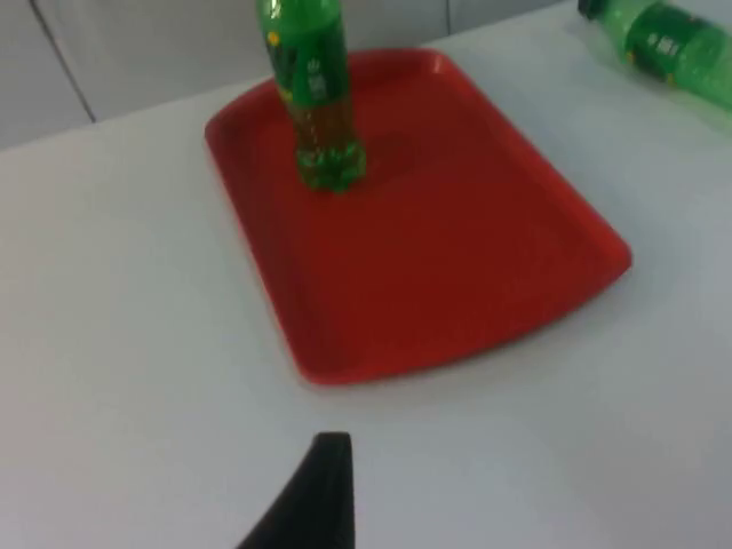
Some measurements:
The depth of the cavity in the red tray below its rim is 1.4 cm.
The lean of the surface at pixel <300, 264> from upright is 89 degrees.
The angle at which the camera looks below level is 48 degrees.
